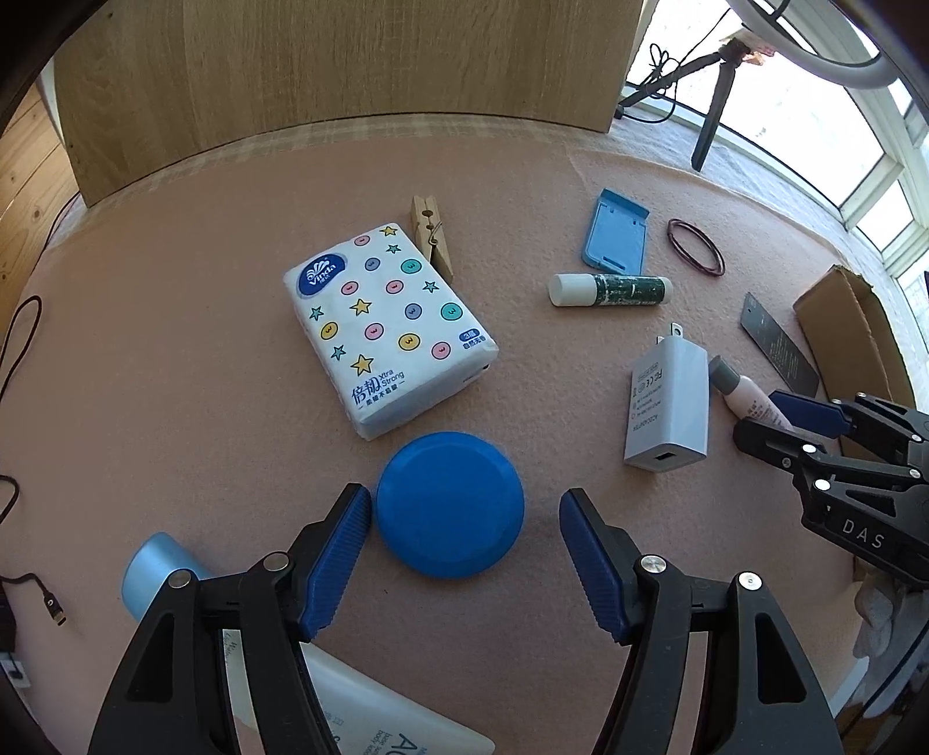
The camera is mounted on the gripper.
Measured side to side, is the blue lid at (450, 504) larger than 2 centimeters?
Yes.
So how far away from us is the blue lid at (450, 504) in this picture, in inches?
4.4 inches.
